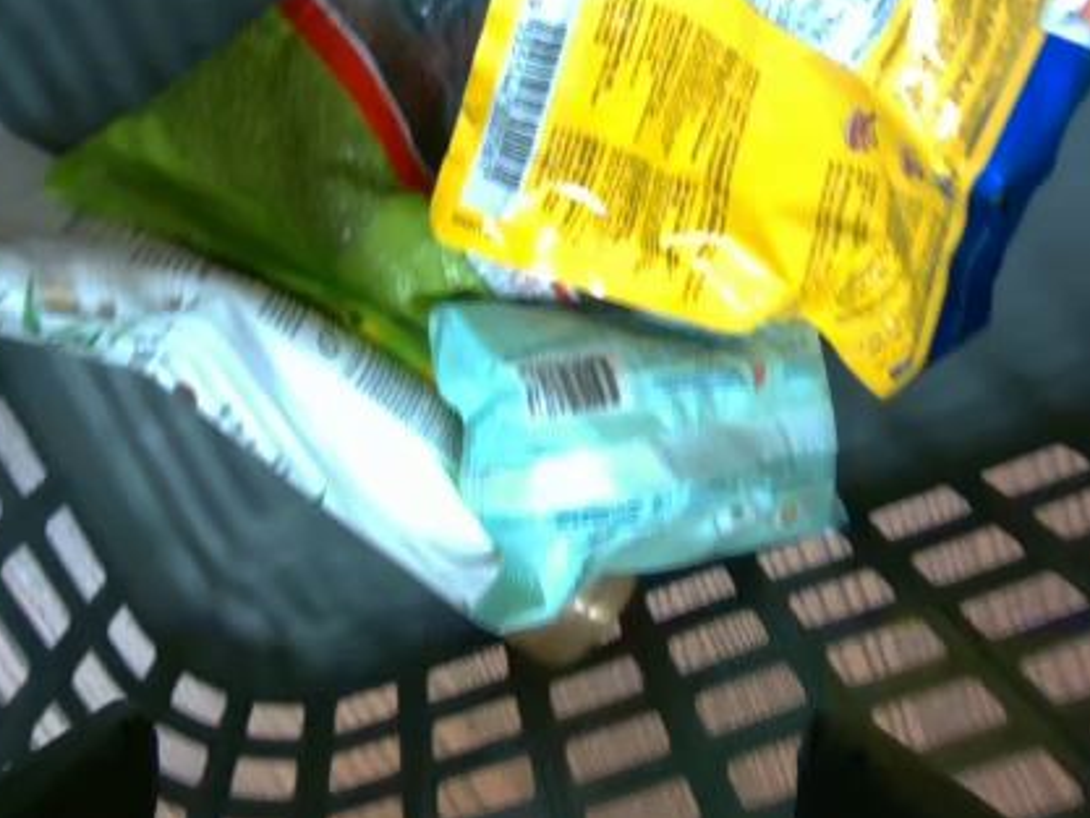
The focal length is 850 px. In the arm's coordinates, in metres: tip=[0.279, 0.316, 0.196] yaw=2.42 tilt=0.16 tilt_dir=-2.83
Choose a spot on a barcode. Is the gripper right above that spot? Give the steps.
Barcode: pixel (571, 385)
Spot straight below the gripper: (425, 434)
Offset right in the picture ≈ 0.034 m
Offset up in the picture ≈ 0.015 m
Picture right, in the arm's axes = (cos(yaw), sin(yaw)) = (cos(2.42), sin(2.42)) = (-0.751, 0.661)
Picture up, in the arm's axes = (-sin(yaw), cos(yaw)) = (-0.661, -0.751)
Move = offset right × picture right + offset up × picture up = 0.034 × (-0.751, 0.661) + 0.015 × (-0.661, -0.751) = (-0.035, 0.011) m
New position = tip + move = (0.279, 0.316) + (-0.035, 0.011) = (0.244, 0.327) m
Distance to move = √((-0.035)² + 0.011²) = 0.037 m
Lined up (within 0.02 m)? 0.037 ≥ 0.02, so no
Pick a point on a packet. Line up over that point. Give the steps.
Packet: pixel (652, 432)
Spot straight below the gripper: (425, 434)
Offset right in the picture ≈ 0.054 m
Offset up in the picture ≈ 0.002 m
Picture right, in the arm's axes = (cos(yaw), sin(yaw)) = (cos(2.42), sin(2.42)) = (-0.751, 0.661)
Picture up, in the arm's axes = (-sin(yaw), cos(yaw)) = (-0.661, -0.751)
Move = offset right × picture right + offset up × picture up = 0.054 × (-0.751, 0.661) + 0.002 × (-0.661, -0.751) = (-0.042, 0.034) m
New position = tip + move = (0.279, 0.316) + (-0.042, 0.034) = (0.237, 0.350) m
Distance to move = √((-0.042)² + 0.034²) = 0.054 m
Lined up to begin with (within 0.02 m)? 0.054 ≥ 0.02, so no
